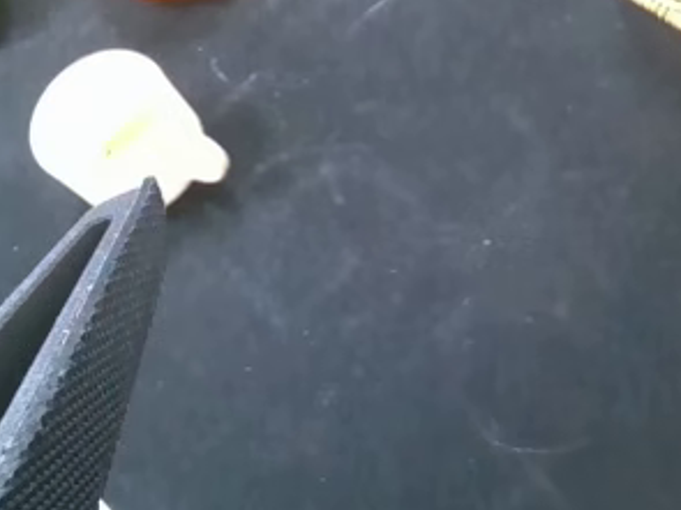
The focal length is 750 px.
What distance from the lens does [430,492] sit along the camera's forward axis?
237 millimetres

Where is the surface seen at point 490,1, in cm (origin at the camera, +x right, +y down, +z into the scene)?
(6.0, -10.1, 29.4)

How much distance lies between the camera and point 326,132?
0.29 m

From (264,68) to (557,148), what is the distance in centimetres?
12.6

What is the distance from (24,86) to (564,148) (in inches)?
9.53

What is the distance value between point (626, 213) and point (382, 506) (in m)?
0.13

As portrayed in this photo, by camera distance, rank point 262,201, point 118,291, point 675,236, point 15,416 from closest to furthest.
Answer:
1. point 15,416
2. point 118,291
3. point 675,236
4. point 262,201

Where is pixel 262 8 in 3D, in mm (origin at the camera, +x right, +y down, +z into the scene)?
(-33, -107, 326)

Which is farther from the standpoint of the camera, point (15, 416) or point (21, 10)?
point (21, 10)

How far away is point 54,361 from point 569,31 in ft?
0.79

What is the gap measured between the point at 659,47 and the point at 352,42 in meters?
0.12

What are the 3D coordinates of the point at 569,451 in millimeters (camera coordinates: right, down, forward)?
(71, 61, 229)

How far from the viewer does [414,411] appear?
24.7 cm

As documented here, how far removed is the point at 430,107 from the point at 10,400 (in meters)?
0.21

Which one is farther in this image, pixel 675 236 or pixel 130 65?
pixel 130 65

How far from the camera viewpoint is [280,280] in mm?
276

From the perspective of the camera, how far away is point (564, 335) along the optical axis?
24.2 centimetres

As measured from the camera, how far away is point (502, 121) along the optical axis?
27.4cm

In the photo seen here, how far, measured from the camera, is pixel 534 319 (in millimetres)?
246

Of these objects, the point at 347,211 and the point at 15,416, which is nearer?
the point at 15,416

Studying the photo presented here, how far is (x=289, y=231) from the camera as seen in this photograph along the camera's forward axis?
0.28 m

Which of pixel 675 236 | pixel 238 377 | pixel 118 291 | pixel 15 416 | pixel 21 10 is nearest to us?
pixel 15 416

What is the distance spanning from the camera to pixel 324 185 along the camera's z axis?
285mm
